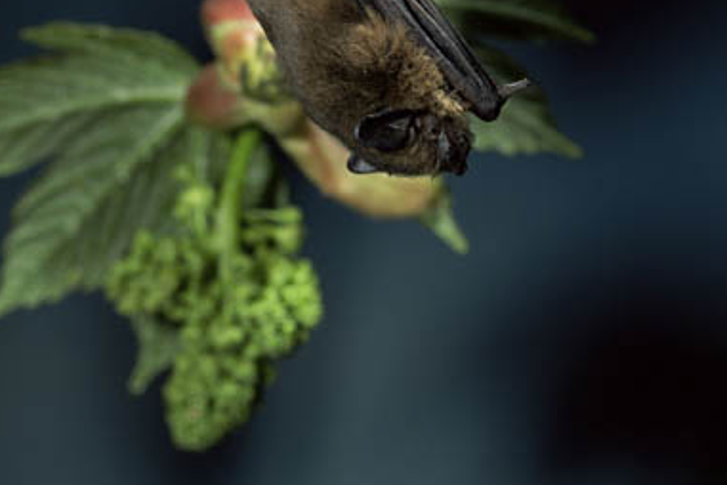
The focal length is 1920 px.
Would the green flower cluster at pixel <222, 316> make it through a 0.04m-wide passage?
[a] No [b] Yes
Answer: [b] Yes
